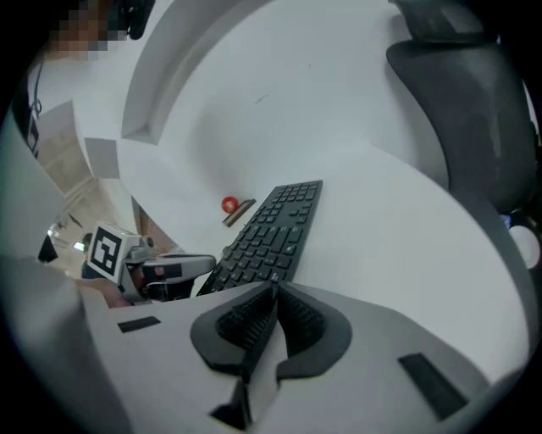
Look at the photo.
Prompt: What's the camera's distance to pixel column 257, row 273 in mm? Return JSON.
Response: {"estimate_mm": 157}

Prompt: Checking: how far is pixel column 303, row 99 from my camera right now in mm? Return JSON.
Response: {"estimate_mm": 296}

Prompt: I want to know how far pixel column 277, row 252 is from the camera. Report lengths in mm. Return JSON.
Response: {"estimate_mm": 169}

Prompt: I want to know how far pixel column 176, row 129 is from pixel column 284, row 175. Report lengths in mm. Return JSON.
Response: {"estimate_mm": 574}

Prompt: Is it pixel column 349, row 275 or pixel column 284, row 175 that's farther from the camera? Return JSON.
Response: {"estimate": "pixel column 284, row 175"}

